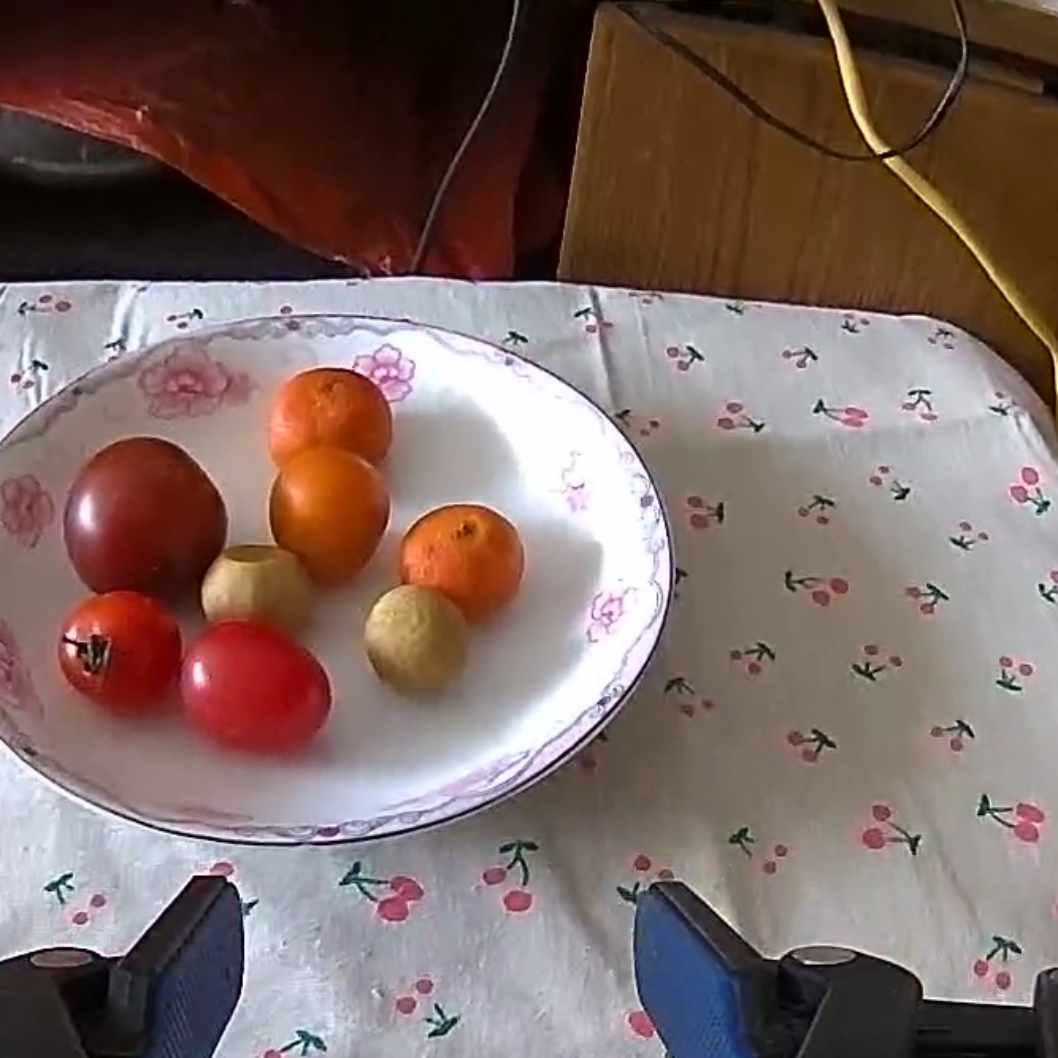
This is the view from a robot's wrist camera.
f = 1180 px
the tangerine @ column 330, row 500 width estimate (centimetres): 3.2
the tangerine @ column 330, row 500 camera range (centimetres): 28.7
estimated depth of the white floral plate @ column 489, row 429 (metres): 0.325
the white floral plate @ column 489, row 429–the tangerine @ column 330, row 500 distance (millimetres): 60
